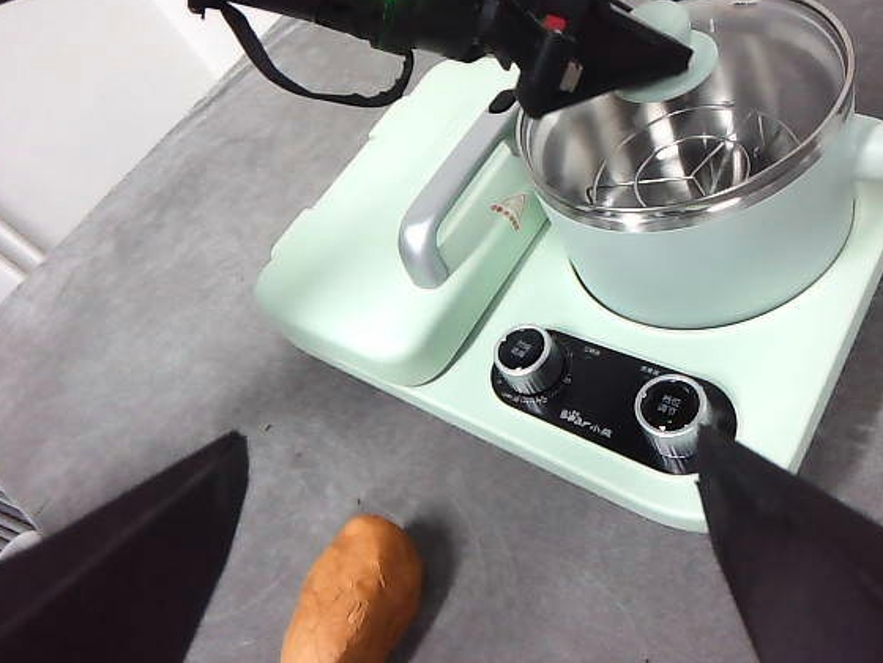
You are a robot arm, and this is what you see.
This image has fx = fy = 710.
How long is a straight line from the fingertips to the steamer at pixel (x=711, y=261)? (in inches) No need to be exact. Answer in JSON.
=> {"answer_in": 9}
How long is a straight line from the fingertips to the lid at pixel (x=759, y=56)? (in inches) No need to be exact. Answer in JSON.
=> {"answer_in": 12}
